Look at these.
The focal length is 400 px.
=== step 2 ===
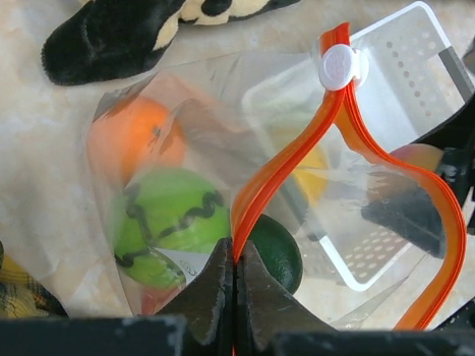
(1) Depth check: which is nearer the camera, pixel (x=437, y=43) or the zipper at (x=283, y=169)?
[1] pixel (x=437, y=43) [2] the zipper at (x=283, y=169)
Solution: 2
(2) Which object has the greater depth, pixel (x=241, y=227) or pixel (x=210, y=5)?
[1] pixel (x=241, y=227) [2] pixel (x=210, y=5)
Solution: 2
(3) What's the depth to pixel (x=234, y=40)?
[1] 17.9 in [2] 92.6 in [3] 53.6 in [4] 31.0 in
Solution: 1
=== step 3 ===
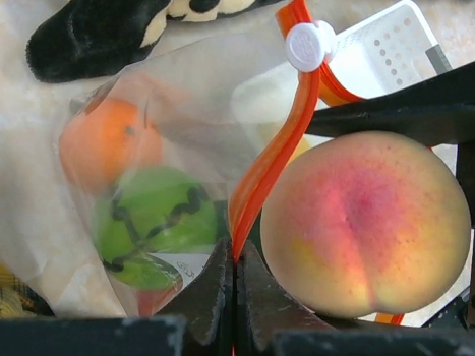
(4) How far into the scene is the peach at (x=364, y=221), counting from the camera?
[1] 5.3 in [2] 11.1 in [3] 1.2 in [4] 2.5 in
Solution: 1
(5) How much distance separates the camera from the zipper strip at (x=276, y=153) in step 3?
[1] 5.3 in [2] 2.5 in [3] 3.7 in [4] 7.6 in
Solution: 1
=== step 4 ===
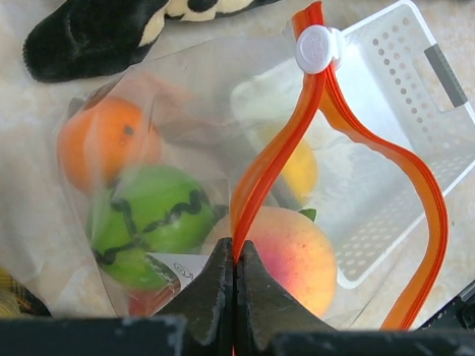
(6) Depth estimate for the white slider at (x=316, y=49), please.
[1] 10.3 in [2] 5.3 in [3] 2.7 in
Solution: 2
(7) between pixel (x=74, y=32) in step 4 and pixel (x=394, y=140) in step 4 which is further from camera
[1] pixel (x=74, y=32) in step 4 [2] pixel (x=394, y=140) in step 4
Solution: 2
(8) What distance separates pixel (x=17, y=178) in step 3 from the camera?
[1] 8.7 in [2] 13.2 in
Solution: 2
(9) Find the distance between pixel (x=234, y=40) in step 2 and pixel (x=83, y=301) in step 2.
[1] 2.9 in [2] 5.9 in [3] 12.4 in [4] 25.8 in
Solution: 3
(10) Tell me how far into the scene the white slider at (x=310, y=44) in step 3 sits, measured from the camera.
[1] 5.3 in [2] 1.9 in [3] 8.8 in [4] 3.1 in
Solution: 1
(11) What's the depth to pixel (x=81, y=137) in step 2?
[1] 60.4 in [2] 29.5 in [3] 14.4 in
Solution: 3
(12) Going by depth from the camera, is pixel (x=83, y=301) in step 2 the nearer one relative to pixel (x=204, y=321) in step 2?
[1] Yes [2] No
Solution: 2
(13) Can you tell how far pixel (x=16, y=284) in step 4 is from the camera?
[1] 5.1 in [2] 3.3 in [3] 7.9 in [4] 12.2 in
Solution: 4
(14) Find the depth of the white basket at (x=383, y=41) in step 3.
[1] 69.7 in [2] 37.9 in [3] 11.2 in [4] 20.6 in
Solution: 4
